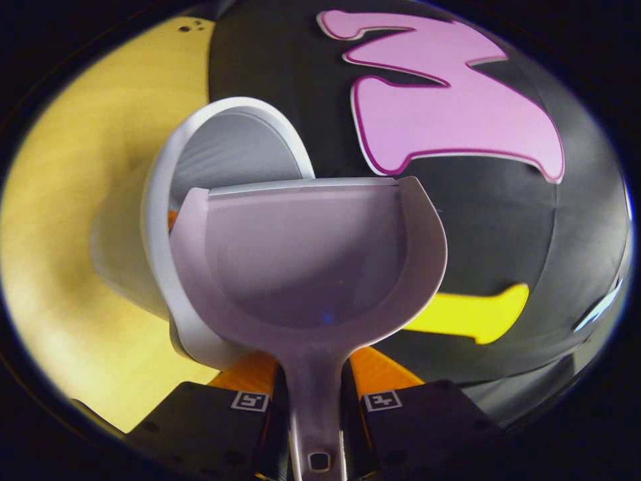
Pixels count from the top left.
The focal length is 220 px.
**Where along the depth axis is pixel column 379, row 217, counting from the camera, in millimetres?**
~172 mm

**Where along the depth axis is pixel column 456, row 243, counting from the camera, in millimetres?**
~276 mm

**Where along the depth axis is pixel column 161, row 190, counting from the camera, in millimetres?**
~70 mm

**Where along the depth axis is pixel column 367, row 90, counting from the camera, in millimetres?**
~209 mm

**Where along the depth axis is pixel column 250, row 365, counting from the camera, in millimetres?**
~94 mm

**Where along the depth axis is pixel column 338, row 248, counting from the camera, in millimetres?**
~165 mm

